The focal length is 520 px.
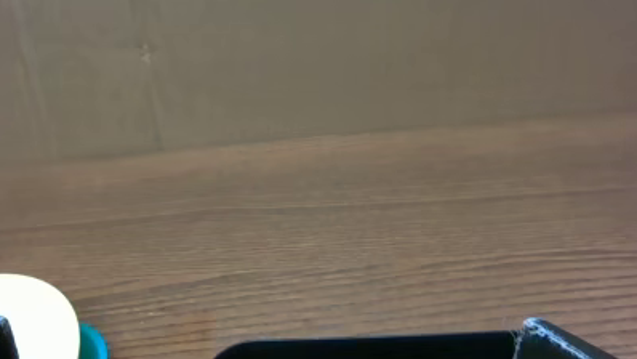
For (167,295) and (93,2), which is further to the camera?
(93,2)

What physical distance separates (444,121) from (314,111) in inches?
6.22

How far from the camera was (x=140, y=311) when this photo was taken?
0.378 meters

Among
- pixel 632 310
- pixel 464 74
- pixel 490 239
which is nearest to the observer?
pixel 632 310

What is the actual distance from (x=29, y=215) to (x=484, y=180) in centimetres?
46.0

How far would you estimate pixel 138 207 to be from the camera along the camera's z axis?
51.5cm

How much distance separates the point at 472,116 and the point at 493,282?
0.310m

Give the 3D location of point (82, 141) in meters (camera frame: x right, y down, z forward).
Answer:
(-0.303, -0.048, 0.637)

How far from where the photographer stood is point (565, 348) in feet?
0.280

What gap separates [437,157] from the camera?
1.844ft

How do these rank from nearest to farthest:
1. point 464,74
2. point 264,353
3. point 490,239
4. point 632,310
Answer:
1. point 264,353
2. point 632,310
3. point 490,239
4. point 464,74

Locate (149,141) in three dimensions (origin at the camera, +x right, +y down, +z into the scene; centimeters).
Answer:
(-21.5, -4.8, 64.1)

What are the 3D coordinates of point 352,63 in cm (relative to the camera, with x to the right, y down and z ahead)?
(3.9, -13.6, 61.2)

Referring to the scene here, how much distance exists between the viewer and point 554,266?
39.6cm

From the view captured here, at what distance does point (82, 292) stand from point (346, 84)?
1.224 feet

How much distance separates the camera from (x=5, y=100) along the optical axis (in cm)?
60.8

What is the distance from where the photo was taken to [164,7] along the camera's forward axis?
57.2 centimetres

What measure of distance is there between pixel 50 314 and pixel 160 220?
17.6 centimetres

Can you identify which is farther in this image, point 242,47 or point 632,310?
point 242,47

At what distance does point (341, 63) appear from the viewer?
611 millimetres

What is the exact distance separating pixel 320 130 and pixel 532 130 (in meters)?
0.239

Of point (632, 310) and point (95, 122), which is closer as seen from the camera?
point (632, 310)

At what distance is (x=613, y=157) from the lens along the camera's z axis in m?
0.535
